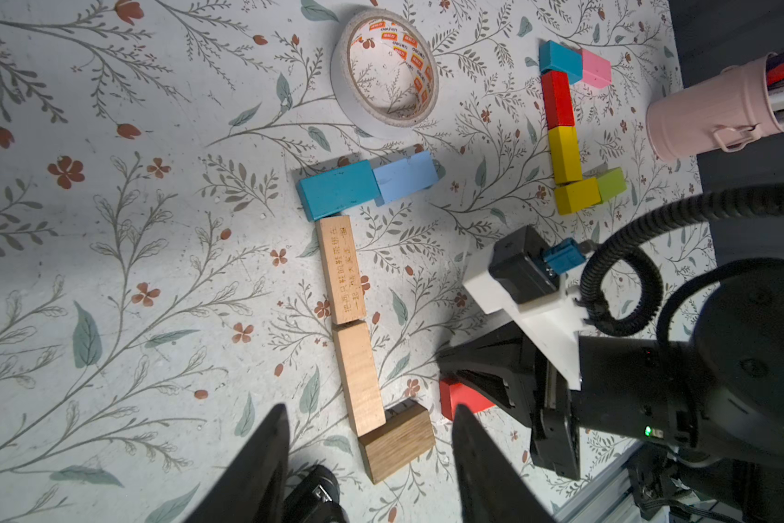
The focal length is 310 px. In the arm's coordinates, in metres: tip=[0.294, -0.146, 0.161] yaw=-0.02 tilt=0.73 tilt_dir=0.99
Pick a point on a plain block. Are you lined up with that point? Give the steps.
Plain block: at (357, 380)
Where the gripper would land if lowered straight down: (284, 344)
Error right in the image: about 0.053 m
Error up in the image: about -0.026 m
Image right, in the arm's axes = (cos(yaw), sin(yaw)) = (cos(-0.02), sin(-0.02)) = (1.000, -0.020)
Image up, in the arm's axes = (-sin(yaw), cos(yaw)) = (0.020, 1.000)
Move = error right * image right + error up * image up = 0.053 * (1.000, -0.020) + (-0.026) * (0.020, 1.000) = (0.052, -0.027) m
Goal = tip + move = (0.294, -0.146) + (0.052, -0.027) = (0.346, -0.173) m
Distance to move = sqrt(0.052^2 + (-0.027)^2) = 0.059 m
Lined up (within 0.02 m)? 0.059 >= 0.02, so no
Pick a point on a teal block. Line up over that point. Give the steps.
Teal block: at (338, 192)
Where the gripper would land if lowered straight down: (284, 344)
Error right in the image: about 0.034 m
Error up in the image: about 0.104 m
Image right, in the arm's axes = (cos(yaw), sin(yaw)) = (cos(-0.02), sin(-0.02)) = (1.000, -0.020)
Image up, in the arm's axes = (-sin(yaw), cos(yaw)) = (0.020, 1.000)
Move = error right * image right + error up * image up = 0.034 * (1.000, -0.020) + 0.104 * (0.020, 1.000) = (0.036, 0.103) m
Goal = tip + move = (0.294, -0.146) + (0.036, 0.103) = (0.330, -0.043) m
Distance to move = sqrt(0.036^2 + 0.103^2) = 0.109 m
Lined up before the move (within 0.02 m)? 0.109 >= 0.02, so no
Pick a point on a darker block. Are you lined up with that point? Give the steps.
Darker block: at (399, 441)
Where the gripper would land if lowered straight down: (284, 344)
Error right in the image: about 0.086 m
Error up in the image: about -0.072 m
Image right, in the arm's axes = (cos(yaw), sin(yaw)) = (cos(-0.02), sin(-0.02)) = (1.000, -0.020)
Image up, in the arm's axes = (-sin(yaw), cos(yaw)) = (0.020, 1.000)
Move = error right * image right + error up * image up = 0.086 * (1.000, -0.020) + (-0.072) * (0.020, 1.000) = (0.085, -0.074) m
Goal = tip + move = (0.294, -0.146) + (0.085, -0.074) = (0.379, -0.220) m
Distance to move = sqrt(0.085^2 + (-0.074)^2) = 0.113 m
Lined up (within 0.02 m)? 0.113 >= 0.02, so no
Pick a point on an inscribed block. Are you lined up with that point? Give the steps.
Inscribed block: at (341, 269)
Where the gripper would land if lowered straight down: (284, 344)
Error right in the image: about 0.038 m
Error up in the image: about 0.050 m
Image right, in the arm's axes = (cos(yaw), sin(yaw)) = (cos(-0.02), sin(-0.02)) = (1.000, -0.020)
Image up, in the arm's axes = (-sin(yaw), cos(yaw)) = (0.020, 1.000)
Move = error right * image right + error up * image up = 0.038 * (1.000, -0.020) + 0.050 * (0.020, 1.000) = (0.039, 0.049) m
Goal = tip + move = (0.294, -0.146) + (0.039, 0.049) = (0.333, -0.097) m
Distance to move = sqrt(0.039^2 + 0.049^2) = 0.063 m
Lined up (within 0.02 m)? 0.063 >= 0.02, so no
